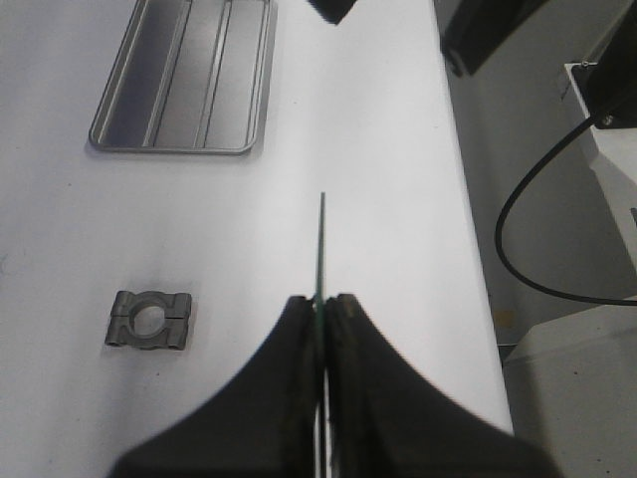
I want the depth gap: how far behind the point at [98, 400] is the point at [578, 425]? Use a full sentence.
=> The point at [578, 425] sits deeper in the scene than the point at [98, 400], by 31.3 cm.
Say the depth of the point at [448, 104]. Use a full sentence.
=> Judging by eye, the point at [448, 104] is 46.8 cm from the camera.
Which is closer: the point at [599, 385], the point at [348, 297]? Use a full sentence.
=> In the depth comparison of the point at [599, 385] and the point at [348, 297], the closer one is the point at [348, 297].
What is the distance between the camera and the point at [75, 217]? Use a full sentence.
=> The photo places the point at [75, 217] at a depth of 39.6 cm.
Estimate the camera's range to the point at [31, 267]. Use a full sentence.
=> The point at [31, 267] sits 37.2 cm from the camera.
